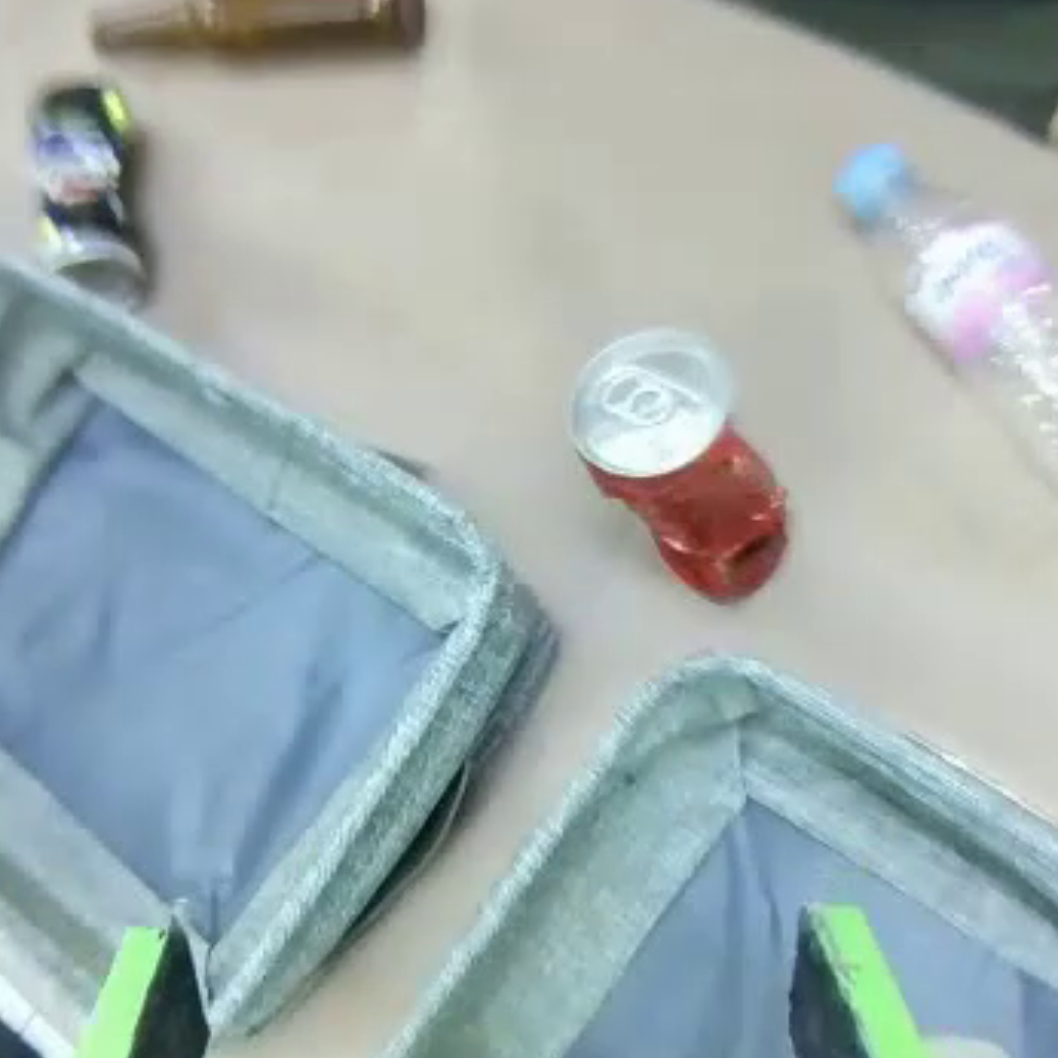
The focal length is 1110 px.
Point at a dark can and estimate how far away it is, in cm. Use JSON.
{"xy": [87, 145], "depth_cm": 51.5}
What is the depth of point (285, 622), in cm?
46.3
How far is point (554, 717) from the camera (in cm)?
43.6
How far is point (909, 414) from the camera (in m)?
0.433
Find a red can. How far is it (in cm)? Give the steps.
Position in the image: (658, 441)
Endpoints: (617, 497), (745, 439)
Size in pixels = sqrt((745 - 617)^2 + (497 - 439)^2) = 141 px
Physical size ≈ 4.4 cm
Depth = focal length * physical size / size in pixels = 1110 * 4.4 / 141 = 34.6 cm
